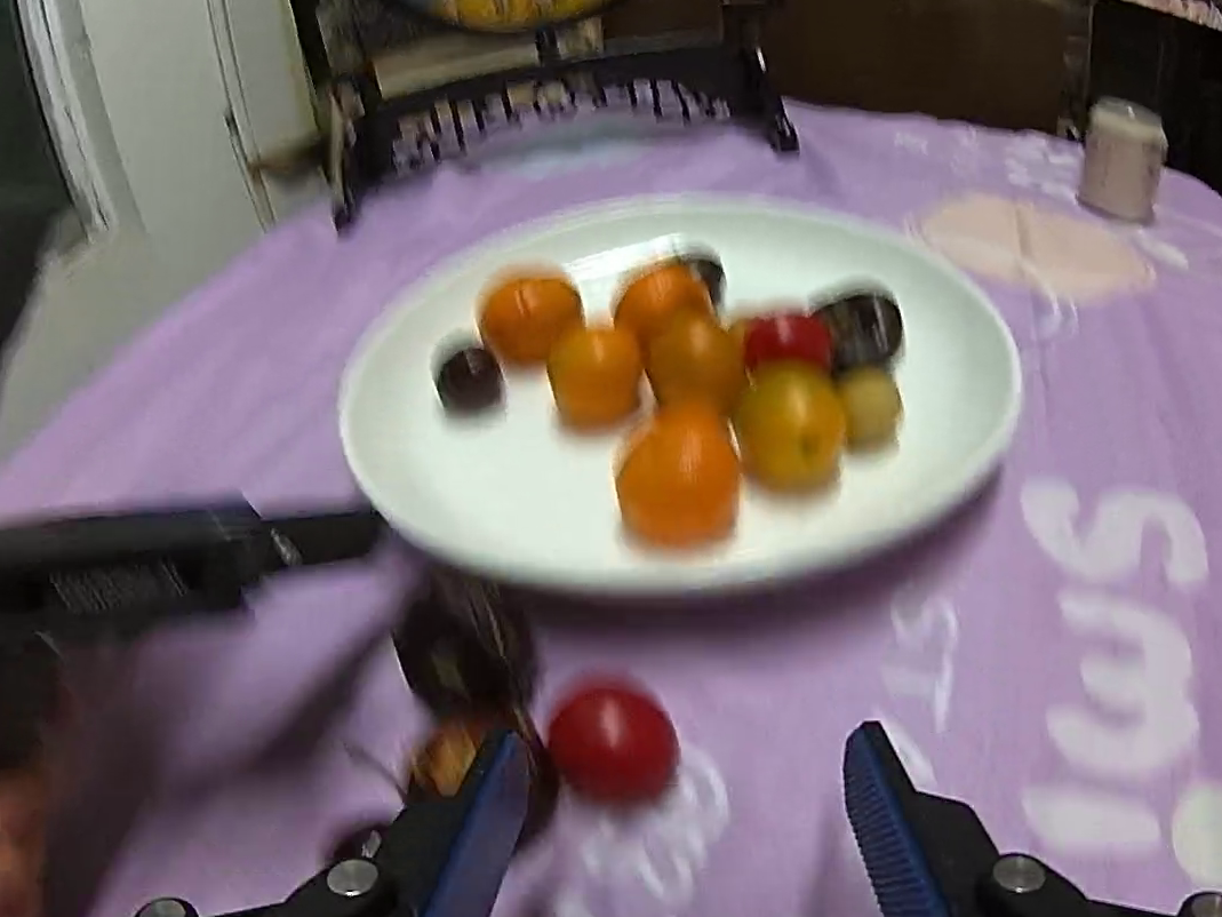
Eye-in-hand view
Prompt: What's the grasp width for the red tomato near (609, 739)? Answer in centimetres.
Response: It measures about 3 cm.

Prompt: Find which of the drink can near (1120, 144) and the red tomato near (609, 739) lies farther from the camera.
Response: The drink can, it's more distant.

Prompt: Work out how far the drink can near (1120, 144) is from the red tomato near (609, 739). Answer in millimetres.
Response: They're about 523 mm apart.

